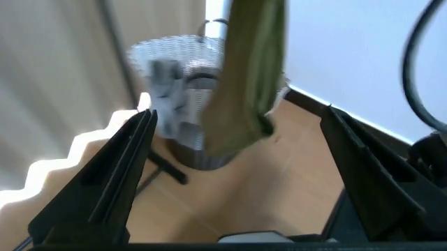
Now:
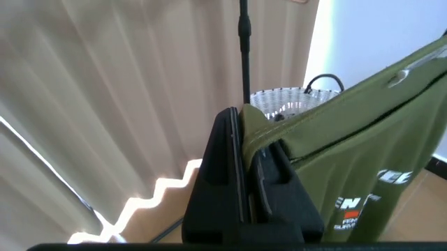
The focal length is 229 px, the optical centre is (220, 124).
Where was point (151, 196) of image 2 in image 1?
[23, 186]
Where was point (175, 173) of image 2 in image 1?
[60, 152]
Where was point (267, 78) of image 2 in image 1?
[160, 30]
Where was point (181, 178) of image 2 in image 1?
[66, 157]
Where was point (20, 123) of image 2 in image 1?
out of view
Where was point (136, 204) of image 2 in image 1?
[6, 198]
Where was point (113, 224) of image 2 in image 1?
out of view
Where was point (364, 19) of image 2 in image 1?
out of view
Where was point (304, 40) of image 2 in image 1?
out of view
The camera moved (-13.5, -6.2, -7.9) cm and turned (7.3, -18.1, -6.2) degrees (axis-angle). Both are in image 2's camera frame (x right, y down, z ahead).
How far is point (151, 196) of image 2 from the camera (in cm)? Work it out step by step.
Same point in image 1: (23, 186)
Lens distortion: small
Without the rotation = (23, 186) rotated by (-7.3, 18.1, 6.2) degrees = (115, 189)
Disparity in x = 115 - 151 = -36 px
Pixels from centre = 115 - 220 = -105 px
Depth = (focal length * move right - pixels from centre * move ahead) / disparity = (229 * (-13.5) - (-105) * (-7.9)) / (-36) = (-3091.5 - 829.5) / (-36) = -3921 / (-36) = 108.9 cm
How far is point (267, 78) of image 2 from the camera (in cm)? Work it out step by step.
Same point in image 1: (160, 30)
Lens distortion: small
Without the rotation = (160, 30) rotated by (-7.3, 18.1, 6.2) degrees = (243, 63)
Disparity in x = 243 - 267 = -24 px
Pixels from centre = 243 - 220 = 23 px
Depth = (focal length * move right - pixels from centre * move ahead) / disparity = (229 * (-13.5) - 23 * (-7.9)) / (-24) = (-3091.5 - (-181.7)) / (-24) = -2909.8 / (-24) = 121.2 cm
